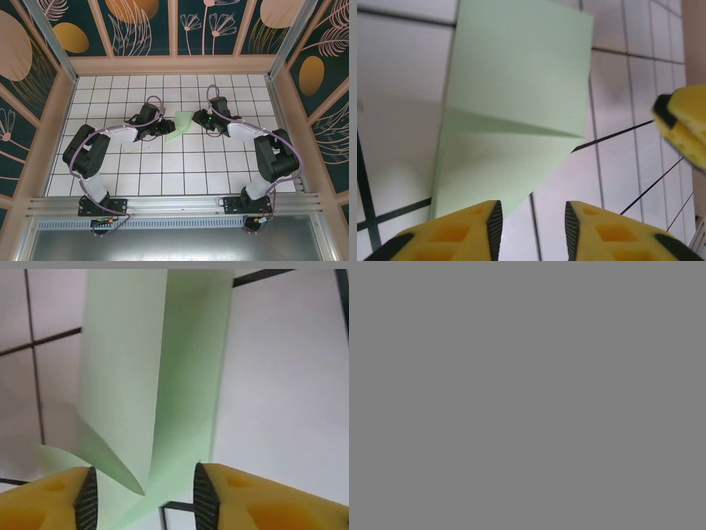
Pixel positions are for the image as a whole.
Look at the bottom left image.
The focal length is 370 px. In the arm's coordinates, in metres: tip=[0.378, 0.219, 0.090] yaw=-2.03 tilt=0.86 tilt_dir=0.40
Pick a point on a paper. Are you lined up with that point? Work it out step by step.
Paper: pixel (152, 363)
Where the gripper would land if lowered vertically: (272, 436)
Error right in the picture ≈ -0.062 m
Error up in the picture ≈ 0.032 m
Picture right, in the arm's axes = (cos(yaw), sin(yaw)) = (cos(-2.03), sin(-2.03)) = (-0.443, -0.896)
Picture up, in the arm's axes = (-sin(yaw), cos(yaw)) = (0.896, -0.443)
Move = error right × picture right + error up × picture up = -0.062 × (-0.443, -0.896) + 0.032 × (0.896, -0.443) = (0.056, 0.041) m
New position = tip + move = (0.378, 0.219) + (0.056, 0.041) = (0.434, 0.260) m
Length of the move = √(0.056² + 0.041²) = 0.069 m
Lined up (within 0.02 m)? 0.069 ≥ 0.02, so no
